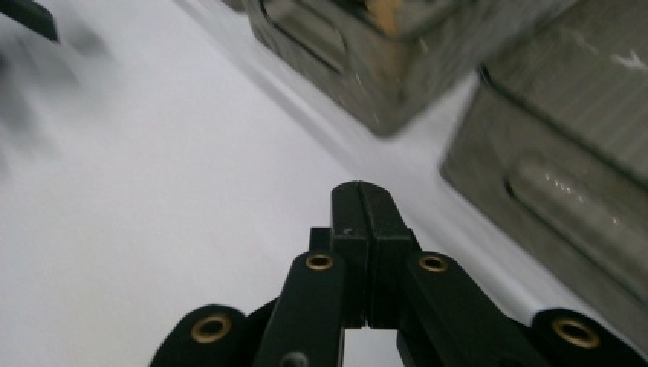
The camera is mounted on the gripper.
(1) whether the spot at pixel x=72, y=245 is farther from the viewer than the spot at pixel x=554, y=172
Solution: yes
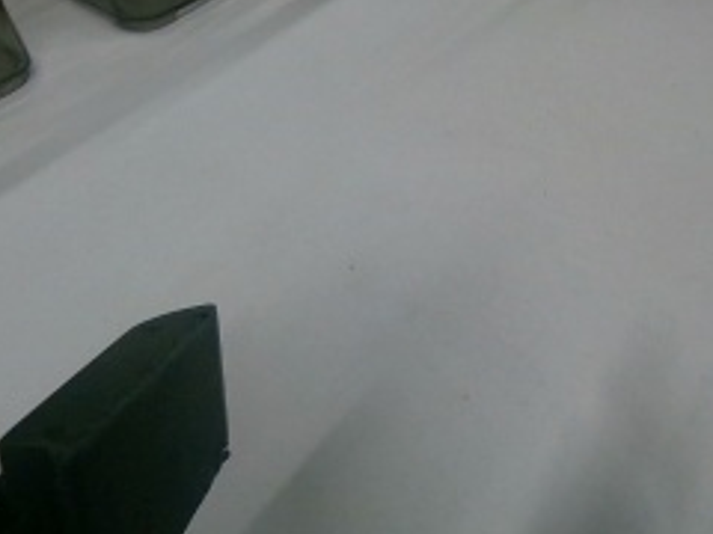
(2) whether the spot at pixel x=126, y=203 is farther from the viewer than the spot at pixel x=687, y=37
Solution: no
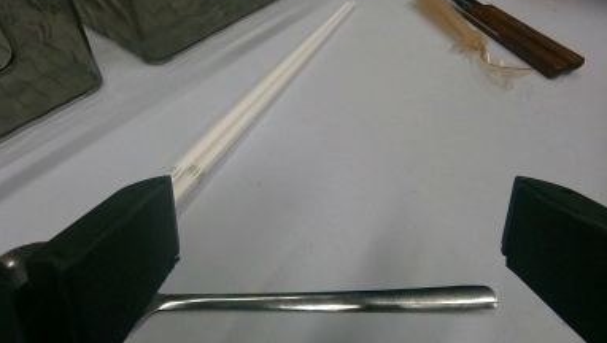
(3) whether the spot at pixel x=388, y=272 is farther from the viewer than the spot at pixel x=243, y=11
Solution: no
